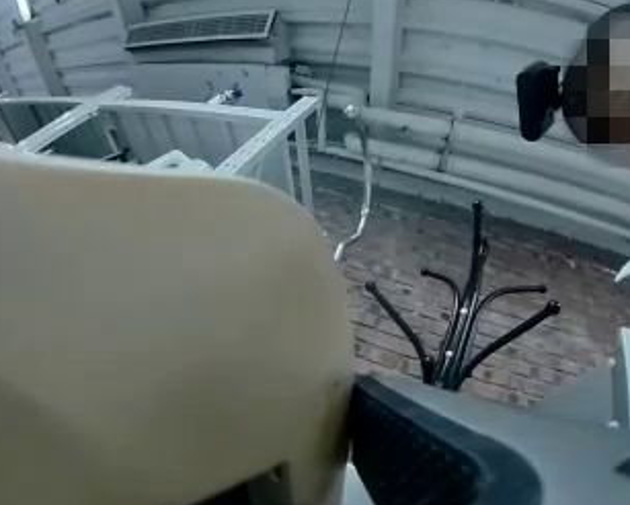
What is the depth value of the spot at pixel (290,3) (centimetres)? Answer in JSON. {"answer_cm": 146.1}
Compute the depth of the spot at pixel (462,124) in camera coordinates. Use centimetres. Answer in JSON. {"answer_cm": 123.3}
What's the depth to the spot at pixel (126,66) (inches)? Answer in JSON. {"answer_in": 90.8}
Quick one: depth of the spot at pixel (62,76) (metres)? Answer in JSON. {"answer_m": 2.838}
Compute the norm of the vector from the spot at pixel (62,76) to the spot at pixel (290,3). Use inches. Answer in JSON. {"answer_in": 132.0}
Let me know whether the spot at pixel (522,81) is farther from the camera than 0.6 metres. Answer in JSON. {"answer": false}
